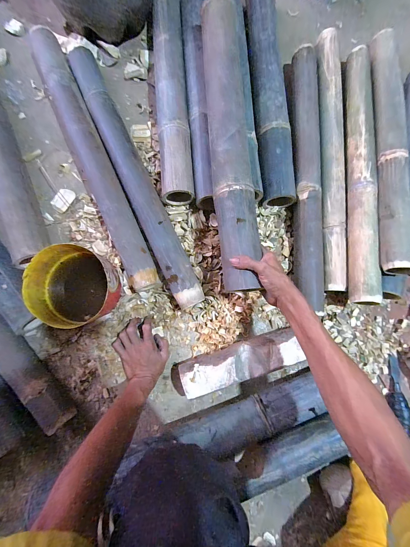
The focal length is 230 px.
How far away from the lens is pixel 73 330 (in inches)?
19.25

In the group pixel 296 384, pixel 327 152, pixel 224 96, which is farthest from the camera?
pixel 327 152

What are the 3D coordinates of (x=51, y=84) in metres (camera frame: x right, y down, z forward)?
(-0.329, -0.406, 0.495)

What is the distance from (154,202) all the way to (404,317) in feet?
2.047

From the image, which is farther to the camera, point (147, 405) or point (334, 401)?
point (147, 405)

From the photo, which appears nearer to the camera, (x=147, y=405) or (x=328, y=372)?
(x=328, y=372)

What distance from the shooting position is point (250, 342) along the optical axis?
0.474 metres

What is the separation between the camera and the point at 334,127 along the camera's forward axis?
21.03 inches

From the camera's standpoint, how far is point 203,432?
43.5 centimetres

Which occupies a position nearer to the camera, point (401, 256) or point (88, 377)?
point (401, 256)

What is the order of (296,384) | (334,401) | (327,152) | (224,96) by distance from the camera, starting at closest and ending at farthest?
(334,401), (224,96), (296,384), (327,152)

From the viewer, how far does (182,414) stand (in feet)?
1.634

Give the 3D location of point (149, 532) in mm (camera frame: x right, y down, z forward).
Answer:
(-82, 386, 344)

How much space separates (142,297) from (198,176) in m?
0.287

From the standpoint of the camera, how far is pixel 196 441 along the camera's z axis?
42.7 centimetres

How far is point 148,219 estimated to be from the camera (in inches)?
18.75

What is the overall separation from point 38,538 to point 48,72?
2.417 ft

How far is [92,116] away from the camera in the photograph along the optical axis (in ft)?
1.641

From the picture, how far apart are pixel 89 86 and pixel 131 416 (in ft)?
2.174

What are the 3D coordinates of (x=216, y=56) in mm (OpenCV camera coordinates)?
(22, -412, 438)

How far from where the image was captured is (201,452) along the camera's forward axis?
41.9 centimetres

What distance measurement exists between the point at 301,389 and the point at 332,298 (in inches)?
8.45

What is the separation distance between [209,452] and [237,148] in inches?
21.93
